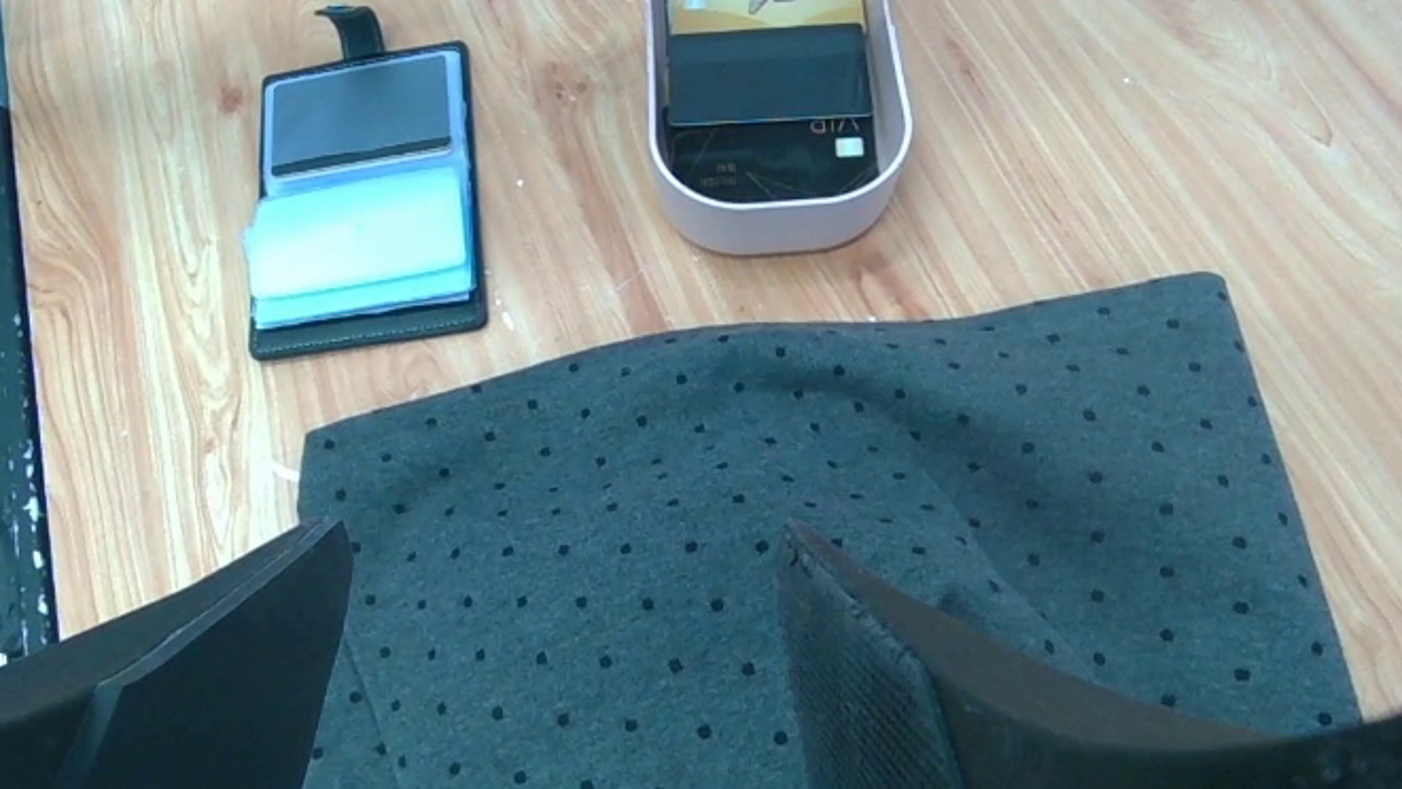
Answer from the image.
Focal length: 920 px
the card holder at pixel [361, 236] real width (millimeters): 102
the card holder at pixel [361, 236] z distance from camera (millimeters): 394
